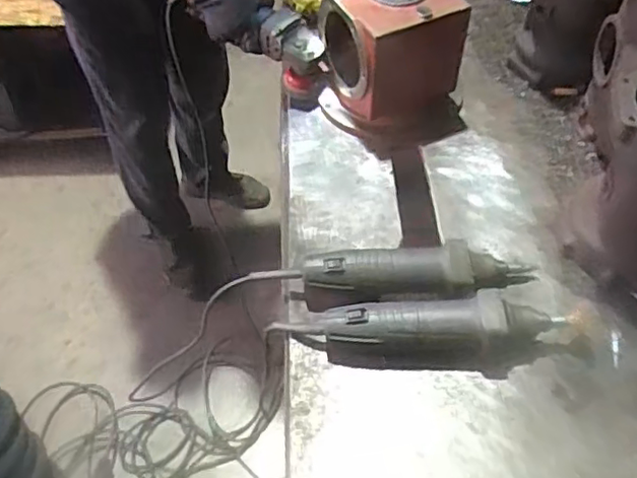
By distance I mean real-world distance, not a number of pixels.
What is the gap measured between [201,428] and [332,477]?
0.808 m

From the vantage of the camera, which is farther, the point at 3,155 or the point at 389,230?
the point at 3,155

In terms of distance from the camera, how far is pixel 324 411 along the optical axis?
2.405 ft

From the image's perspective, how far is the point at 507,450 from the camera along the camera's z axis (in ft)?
2.341

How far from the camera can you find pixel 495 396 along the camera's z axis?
29.43 inches

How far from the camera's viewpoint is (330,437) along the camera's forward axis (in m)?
0.712

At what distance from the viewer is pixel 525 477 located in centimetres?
69.6

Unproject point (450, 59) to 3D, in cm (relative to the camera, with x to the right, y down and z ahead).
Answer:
(19.4, -26.7, 95.2)

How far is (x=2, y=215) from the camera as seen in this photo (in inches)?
72.67

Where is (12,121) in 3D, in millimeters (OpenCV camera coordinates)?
(-931, -358, 1889)

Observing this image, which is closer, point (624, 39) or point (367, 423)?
point (367, 423)

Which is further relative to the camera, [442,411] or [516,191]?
[516,191]

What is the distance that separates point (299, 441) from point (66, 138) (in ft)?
4.857

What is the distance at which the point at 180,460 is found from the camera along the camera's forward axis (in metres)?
1.393

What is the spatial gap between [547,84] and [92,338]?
123.1 centimetres

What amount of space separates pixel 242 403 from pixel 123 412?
26.8cm

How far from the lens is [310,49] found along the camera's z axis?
997 millimetres

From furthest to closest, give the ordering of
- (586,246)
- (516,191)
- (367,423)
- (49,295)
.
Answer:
(49,295) > (516,191) > (586,246) > (367,423)

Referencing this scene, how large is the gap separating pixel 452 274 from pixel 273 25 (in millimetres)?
490

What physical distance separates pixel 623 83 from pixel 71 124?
1.571 m

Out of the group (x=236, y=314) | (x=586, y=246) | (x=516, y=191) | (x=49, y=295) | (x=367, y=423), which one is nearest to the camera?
(x=367, y=423)

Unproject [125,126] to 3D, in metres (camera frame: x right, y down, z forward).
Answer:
(-0.436, -0.254, 1.415)

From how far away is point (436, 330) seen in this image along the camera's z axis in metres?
0.732
